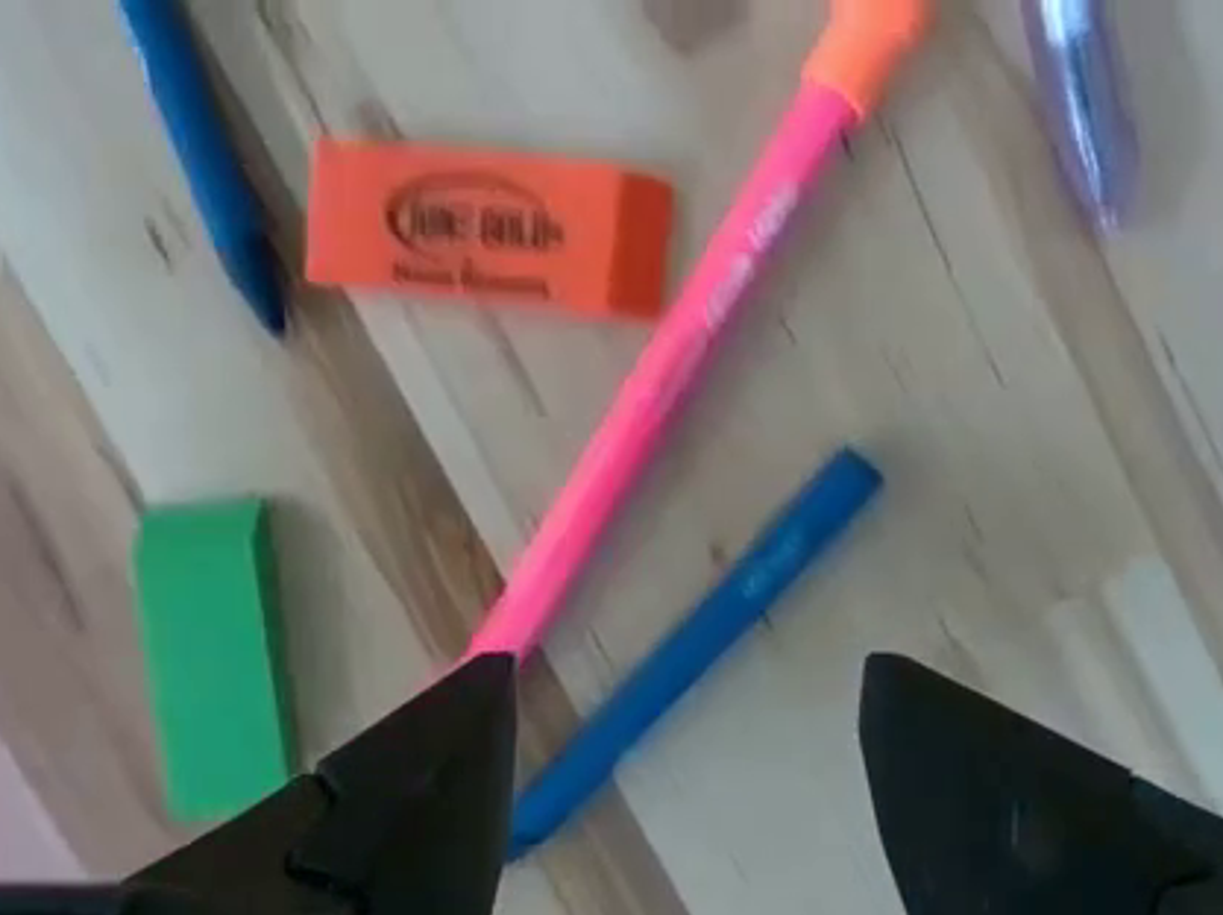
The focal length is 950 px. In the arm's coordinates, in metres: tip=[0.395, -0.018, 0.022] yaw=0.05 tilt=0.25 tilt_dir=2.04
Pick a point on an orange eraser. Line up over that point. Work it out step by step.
Orange eraser: pixel (488, 227)
Where the gripper would land: (710, 644)
Offset right in the image ≈ -0.031 m
Offset up in the image ≈ 0.060 m
Image right, in the arm's axes = (cos(yaw), sin(yaw)) = (cos(0.05), sin(0.05)) = (0.999, 0.050)
Image up, in the arm's axes = (-sin(yaw), cos(yaw)) = (-0.050, 0.999)
Move = offset right * image right + offset up * image up = -0.031 * (0.999, 0.050) + 0.060 * (-0.050, 0.999) = (-0.034, 0.058) m
Goal = tip + move = (0.395, -0.018) + (-0.034, 0.058) = (0.361, 0.040) m
Length of the move = sqrt((-0.034)^2 + 0.058^2) = 0.067 m
Lined up already (within 0.02 m)? 0.067 >= 0.02, so no
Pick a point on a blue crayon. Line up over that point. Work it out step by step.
Blue crayon: pixel (684, 646)
Where the gripper would land: (710, 644)
Offset right in the image ≈ -0.004 m
Offset up in the image ≈ 0.000 m
Image right, in the arm's axes = (cos(yaw), sin(yaw)) = (cos(0.05), sin(0.05)) = (0.999, 0.050)
Image up, in the arm's axes = (-sin(yaw), cos(yaw)) = (-0.050, 0.999)
Move = offset right * image right + offset up * image up = -0.004 * (0.999, 0.050) + 0.000 * (-0.050, 0.999) = (-0.004, 0.000) m
Goal = tip + move = (0.395, -0.018) + (-0.004, 0.000) = (0.391, -0.018) m
Length of the move = sqrt((-0.004)^2 + 0.000^2) = 0.004 m
Lined up already (within 0.02 m)? 0.004 < 0.02, so yes
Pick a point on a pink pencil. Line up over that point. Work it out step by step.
Pink pencil: pixel (673, 324)
Where the gripper would land: (710, 644)
Offset right in the image ≈ -0.006 m
Offset up in the image ≈ 0.046 m
Image right, in the arm's axes = (cos(yaw), sin(yaw)) = (cos(0.05), sin(0.05)) = (0.999, 0.050)
Image up, in the arm's axes = (-sin(yaw), cos(yaw)) = (-0.050, 0.999)
Move = offset right * image right + offset up * image up = -0.006 * (0.999, 0.050) + 0.046 * (-0.050, 0.999) = (-0.008, 0.046) m
Goal = tip + move = (0.395, -0.018) + (-0.008, 0.046) = (0.387, 0.028) m
Length of the move = sqrt((-0.008)^2 + 0.046^2) = 0.047 m
Lined up already (within 0.02 m)? 0.047 >= 0.02, so no
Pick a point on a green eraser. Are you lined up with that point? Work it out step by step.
Green eraser: pixel (215, 652)
Where the gripper would land: (710, 644)
Offset right in the image ≈ -0.075 m
Offset up in the image ≈ -0.002 m
Image right, in the arm's axes = (cos(yaw), sin(yaw)) = (cos(0.05), sin(0.05)) = (0.999, 0.050)
Image up, in the arm's axes = (-sin(yaw), cos(yaw)) = (-0.050, 0.999)
Move = offset right * image right + offset up * image up = -0.075 * (0.999, 0.050) + (-0.002) * (-0.050, 0.999) = (-0.075, -0.006) m
Goal = tip + move = (0.395, -0.018) + (-0.075, -0.006) = (0.320, -0.024) m
Length of the move = sqrt((-0.075)^2 + (-0.006)^2) = 0.075 m
Lined up (within 0.02 m)? 0.075 >= 0.02, so no
